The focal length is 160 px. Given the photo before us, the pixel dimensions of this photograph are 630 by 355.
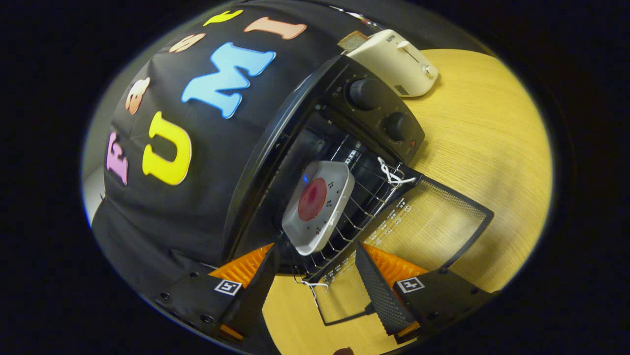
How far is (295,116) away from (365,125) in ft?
0.223

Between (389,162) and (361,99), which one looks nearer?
(361,99)

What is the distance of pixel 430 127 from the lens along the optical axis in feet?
0.618

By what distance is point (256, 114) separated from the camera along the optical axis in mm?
518

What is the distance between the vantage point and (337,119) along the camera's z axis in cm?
13.5

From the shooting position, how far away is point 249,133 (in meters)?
0.538

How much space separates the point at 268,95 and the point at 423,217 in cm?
63.4

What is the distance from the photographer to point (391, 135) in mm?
152

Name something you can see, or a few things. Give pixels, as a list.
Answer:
- toaster oven (344, 148)
- wood-grain bench (492, 148)
- wire rack (366, 197)

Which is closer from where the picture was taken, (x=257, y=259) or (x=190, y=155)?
(x=257, y=259)

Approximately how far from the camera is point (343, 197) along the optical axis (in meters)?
0.180

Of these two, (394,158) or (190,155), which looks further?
(190,155)

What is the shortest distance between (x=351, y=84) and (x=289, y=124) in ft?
0.240

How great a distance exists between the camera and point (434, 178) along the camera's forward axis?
0.162m

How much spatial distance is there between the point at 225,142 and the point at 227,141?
1.1 centimetres

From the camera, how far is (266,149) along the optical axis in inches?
4.61

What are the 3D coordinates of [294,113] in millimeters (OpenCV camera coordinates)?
(-20, -60, 113)

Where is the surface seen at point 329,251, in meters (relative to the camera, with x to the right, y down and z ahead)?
(0.013, 0.112, 0.197)
